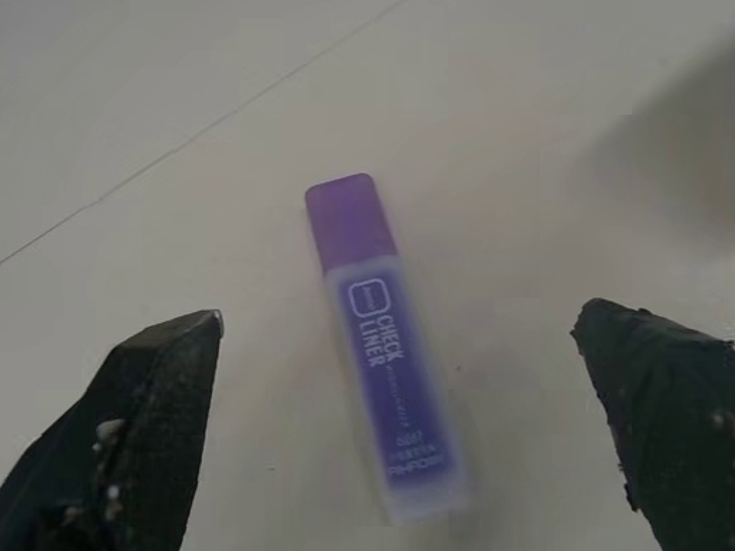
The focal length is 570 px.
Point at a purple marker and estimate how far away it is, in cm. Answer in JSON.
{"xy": [419, 460], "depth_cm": 15.9}
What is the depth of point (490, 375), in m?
0.180
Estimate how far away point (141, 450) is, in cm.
6.6
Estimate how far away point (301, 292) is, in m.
0.201
